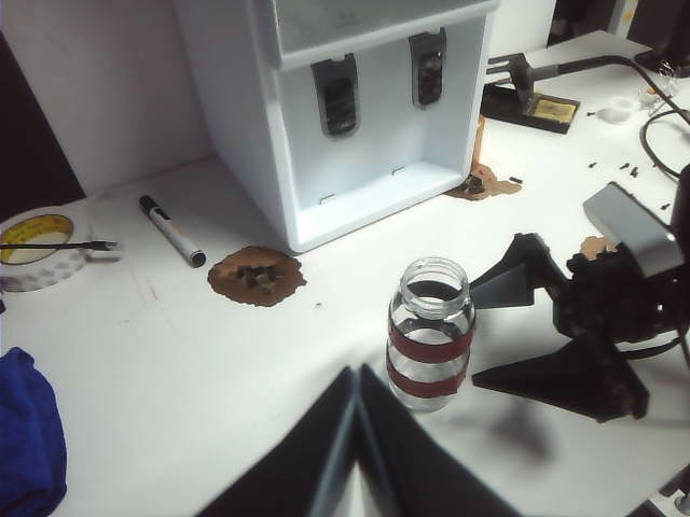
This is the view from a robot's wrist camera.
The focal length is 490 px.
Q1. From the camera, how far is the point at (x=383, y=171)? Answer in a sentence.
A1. The point at (x=383, y=171) has a depth from the camera of 59.7 cm.

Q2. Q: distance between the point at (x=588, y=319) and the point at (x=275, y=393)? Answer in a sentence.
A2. As the crow flies, the point at (x=588, y=319) to the point at (x=275, y=393) is 25.7 cm.

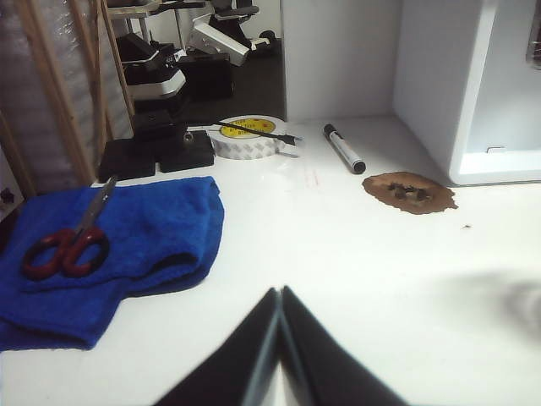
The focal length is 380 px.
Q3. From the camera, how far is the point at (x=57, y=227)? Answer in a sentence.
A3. The point at (x=57, y=227) has a depth from the camera of 38.1 cm.

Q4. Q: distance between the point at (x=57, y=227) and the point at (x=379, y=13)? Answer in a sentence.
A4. As the crow flies, the point at (x=57, y=227) to the point at (x=379, y=13) is 52.5 cm.

